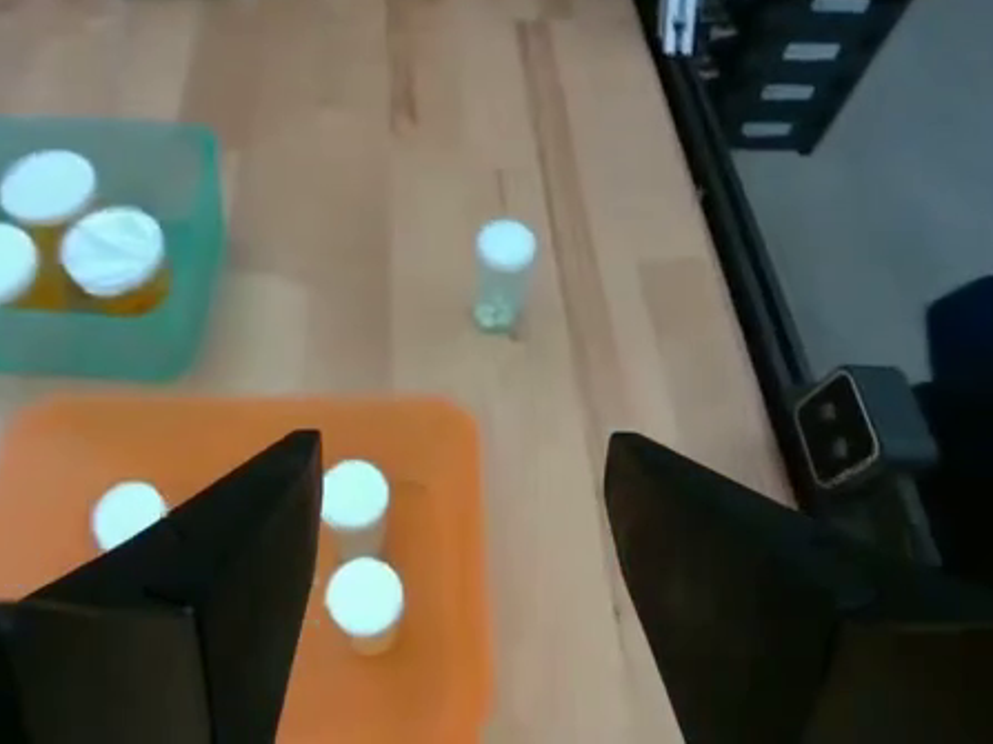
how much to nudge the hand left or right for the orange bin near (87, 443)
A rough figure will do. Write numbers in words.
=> left: six inches
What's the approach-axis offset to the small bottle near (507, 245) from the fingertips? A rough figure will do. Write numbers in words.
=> ten inches
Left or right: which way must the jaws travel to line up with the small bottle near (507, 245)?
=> right
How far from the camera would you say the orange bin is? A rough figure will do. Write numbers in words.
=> twelve inches
